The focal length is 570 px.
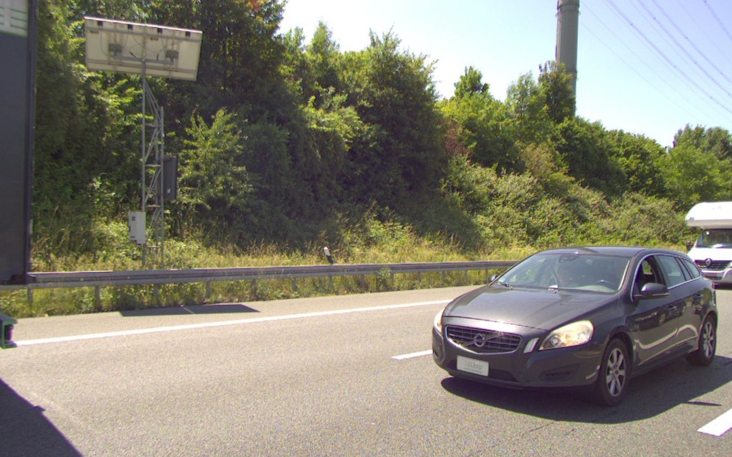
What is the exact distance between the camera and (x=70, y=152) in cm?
1680

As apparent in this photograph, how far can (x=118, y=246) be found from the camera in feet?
49.3

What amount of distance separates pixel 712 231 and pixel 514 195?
12176mm

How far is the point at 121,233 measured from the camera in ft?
51.0

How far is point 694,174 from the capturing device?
56014 millimetres

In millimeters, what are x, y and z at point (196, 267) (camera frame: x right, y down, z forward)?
(-4365, 977, 14396)

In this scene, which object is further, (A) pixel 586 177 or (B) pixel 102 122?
(A) pixel 586 177

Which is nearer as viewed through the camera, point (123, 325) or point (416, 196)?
point (123, 325)

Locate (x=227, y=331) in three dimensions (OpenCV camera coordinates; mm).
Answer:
(-2211, 1587, 8955)

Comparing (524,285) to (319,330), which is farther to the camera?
(319,330)

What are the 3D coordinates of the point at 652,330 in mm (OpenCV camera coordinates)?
(2862, 995, 6002)

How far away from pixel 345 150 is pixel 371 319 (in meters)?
17.2

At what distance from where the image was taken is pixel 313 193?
21.9 metres

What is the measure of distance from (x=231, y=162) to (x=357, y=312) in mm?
10192

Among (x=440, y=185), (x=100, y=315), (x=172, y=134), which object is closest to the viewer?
(x=100, y=315)

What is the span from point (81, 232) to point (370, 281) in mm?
8396

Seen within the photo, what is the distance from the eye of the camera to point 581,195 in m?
43.6

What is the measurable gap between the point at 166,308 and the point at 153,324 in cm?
231

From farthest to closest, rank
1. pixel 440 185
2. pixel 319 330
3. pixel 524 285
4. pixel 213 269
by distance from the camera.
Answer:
pixel 440 185, pixel 213 269, pixel 319 330, pixel 524 285

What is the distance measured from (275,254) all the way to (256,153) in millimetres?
4287

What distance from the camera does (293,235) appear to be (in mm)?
20252

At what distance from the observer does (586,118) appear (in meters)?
52.7

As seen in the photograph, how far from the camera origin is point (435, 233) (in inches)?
1037
